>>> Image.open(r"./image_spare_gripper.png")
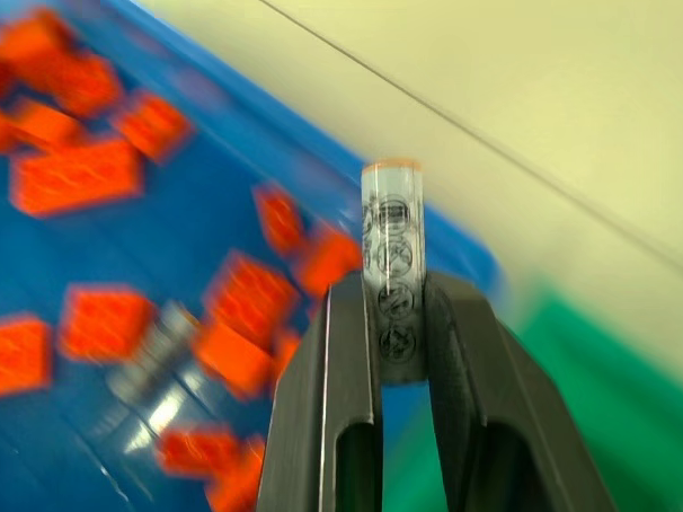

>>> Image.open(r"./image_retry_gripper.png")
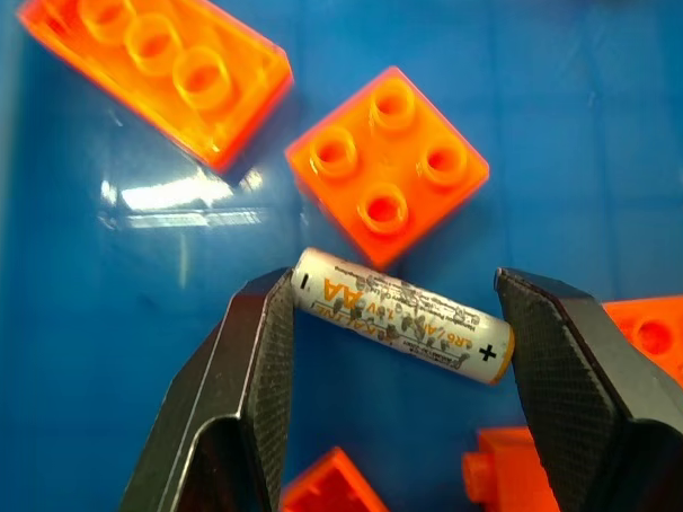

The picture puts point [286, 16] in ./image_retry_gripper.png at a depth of twelve centimetres.
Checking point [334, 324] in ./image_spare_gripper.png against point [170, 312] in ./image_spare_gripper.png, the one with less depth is point [334, 324] in ./image_spare_gripper.png.
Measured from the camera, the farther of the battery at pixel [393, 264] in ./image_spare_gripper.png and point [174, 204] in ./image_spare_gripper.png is point [174, 204] in ./image_spare_gripper.png.
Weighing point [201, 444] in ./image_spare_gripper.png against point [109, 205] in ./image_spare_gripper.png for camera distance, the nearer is point [201, 444] in ./image_spare_gripper.png.
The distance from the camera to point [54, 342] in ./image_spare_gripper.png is twenty-one centimetres.
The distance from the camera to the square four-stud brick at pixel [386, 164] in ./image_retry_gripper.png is ten centimetres.
